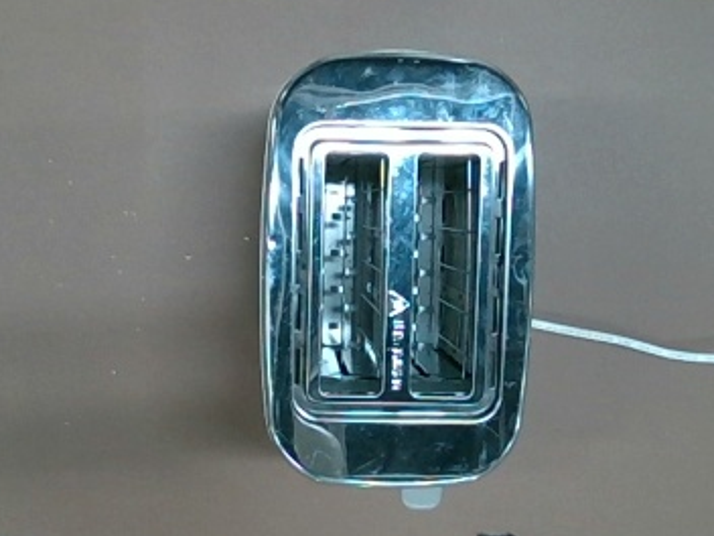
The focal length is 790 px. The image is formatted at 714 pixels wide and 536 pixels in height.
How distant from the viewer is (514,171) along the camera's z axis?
1.474 feet

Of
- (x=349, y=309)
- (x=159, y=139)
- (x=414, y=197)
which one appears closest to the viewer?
(x=414, y=197)

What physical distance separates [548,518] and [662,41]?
0.393m

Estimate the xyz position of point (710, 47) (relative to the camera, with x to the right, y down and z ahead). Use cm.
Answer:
(27.7, -17.4, 63.7)

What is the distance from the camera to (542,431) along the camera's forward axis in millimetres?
651

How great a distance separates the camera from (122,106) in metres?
0.601

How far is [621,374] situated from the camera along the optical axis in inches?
25.67

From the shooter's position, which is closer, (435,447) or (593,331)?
(435,447)

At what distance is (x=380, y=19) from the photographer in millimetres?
612

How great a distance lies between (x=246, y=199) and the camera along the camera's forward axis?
61.5 centimetres

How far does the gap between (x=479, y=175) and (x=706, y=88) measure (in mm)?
290

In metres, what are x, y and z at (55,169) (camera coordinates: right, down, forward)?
(-0.237, -0.077, 0.600)

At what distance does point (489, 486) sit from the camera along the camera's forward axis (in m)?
0.651

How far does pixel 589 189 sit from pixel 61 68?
0.426 meters

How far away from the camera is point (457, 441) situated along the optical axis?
460 millimetres

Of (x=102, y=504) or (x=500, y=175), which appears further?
(x=102, y=504)

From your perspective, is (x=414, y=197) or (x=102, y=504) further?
(x=102, y=504)

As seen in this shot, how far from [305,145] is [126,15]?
9.93 inches

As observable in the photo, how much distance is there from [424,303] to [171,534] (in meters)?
0.287

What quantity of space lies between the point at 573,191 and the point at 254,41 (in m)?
0.277

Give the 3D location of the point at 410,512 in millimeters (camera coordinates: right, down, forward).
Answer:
(43, 200, 647)

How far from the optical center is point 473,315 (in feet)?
1.552

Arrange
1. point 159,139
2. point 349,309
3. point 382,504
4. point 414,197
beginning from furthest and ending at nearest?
point 382,504, point 159,139, point 349,309, point 414,197
